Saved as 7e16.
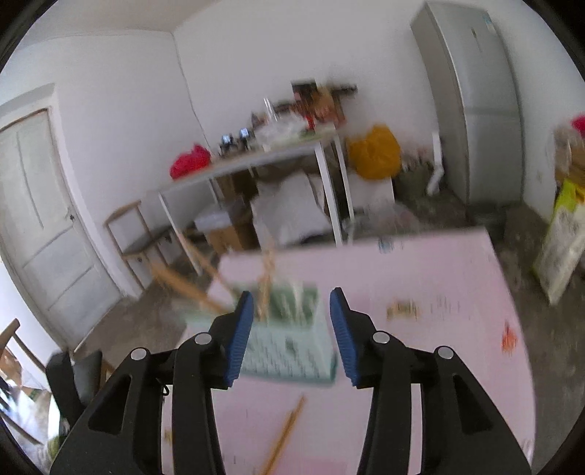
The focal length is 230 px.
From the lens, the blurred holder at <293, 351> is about 239mm away.
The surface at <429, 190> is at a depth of 1652mm.
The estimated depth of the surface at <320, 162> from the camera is 888mm.
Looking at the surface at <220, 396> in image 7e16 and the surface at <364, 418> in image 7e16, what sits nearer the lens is the surface at <364, 418> in image 7e16.
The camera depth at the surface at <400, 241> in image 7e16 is 502mm.
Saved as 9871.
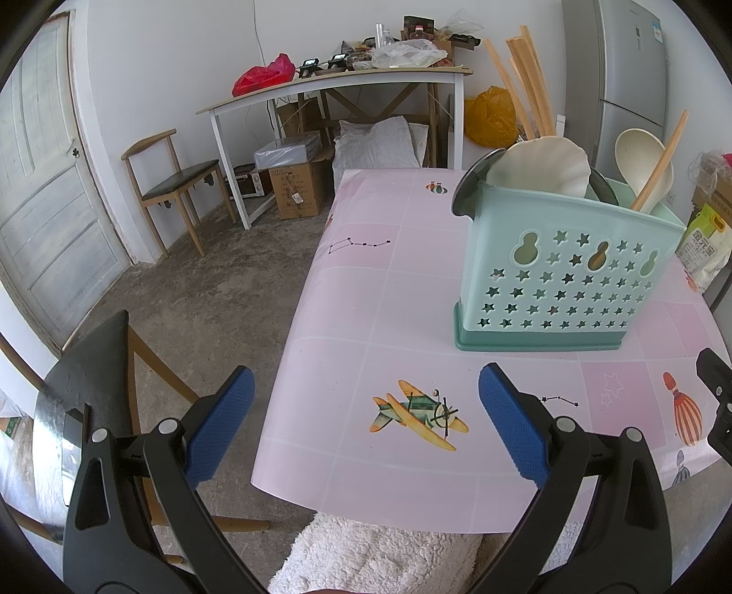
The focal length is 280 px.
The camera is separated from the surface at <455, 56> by 1421mm.
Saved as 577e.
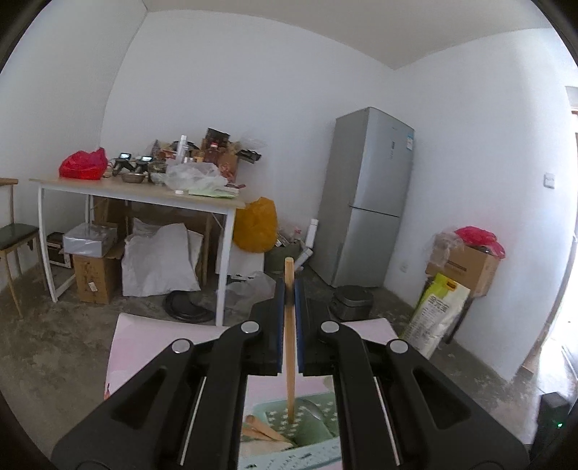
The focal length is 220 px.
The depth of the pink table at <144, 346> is 327mm.
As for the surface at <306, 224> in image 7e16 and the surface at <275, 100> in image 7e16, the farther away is the surface at <275, 100> in image 7e16.
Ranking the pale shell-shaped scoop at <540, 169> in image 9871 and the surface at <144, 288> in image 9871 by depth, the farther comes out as the surface at <144, 288> in image 9871.
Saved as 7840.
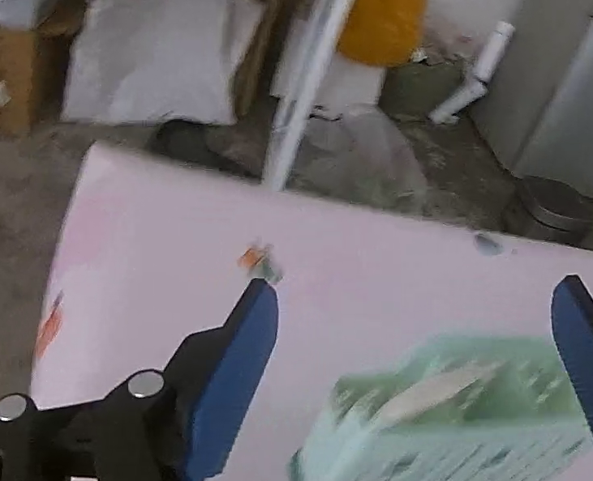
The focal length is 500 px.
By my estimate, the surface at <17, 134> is 1193mm from the camera.
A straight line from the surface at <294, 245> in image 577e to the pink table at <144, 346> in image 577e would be 1703mm long.
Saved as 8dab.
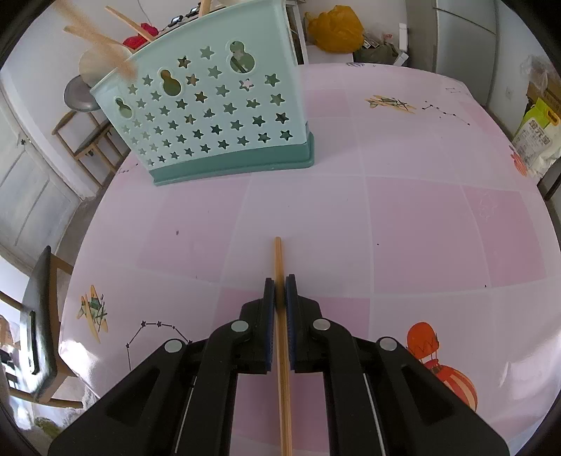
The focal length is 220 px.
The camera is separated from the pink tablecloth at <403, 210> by 138mm.
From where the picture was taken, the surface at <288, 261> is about 138mm away.
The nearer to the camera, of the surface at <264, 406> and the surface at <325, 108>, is the surface at <264, 406>.
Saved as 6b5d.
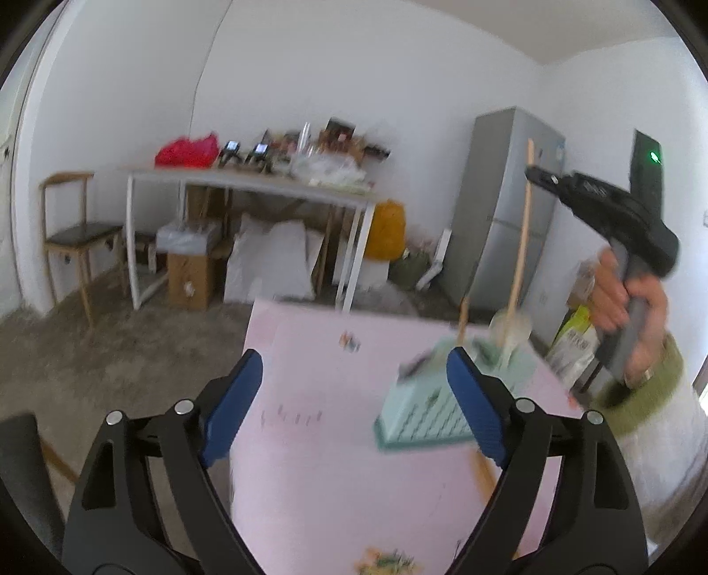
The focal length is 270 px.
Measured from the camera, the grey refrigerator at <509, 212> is 1664mm away.
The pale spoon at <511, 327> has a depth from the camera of 287mm.
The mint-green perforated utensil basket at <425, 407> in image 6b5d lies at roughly 266mm from the camera.
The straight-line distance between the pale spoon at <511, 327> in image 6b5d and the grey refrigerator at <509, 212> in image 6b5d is 1732mm.
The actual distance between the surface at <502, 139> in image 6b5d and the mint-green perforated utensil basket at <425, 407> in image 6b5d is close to 1996mm.
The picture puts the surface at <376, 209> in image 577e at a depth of 1793mm.
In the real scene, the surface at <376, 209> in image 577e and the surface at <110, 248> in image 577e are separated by 1980mm, point to point.
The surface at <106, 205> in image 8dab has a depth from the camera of 235mm.
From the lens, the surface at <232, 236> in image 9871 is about 1388mm away.
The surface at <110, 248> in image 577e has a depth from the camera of 974mm.
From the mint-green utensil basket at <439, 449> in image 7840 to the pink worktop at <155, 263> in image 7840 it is 292mm.
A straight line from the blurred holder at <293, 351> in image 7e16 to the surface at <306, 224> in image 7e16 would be 1391mm long.
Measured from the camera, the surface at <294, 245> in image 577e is 1996mm away.
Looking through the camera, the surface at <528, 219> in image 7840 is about 1432mm away.
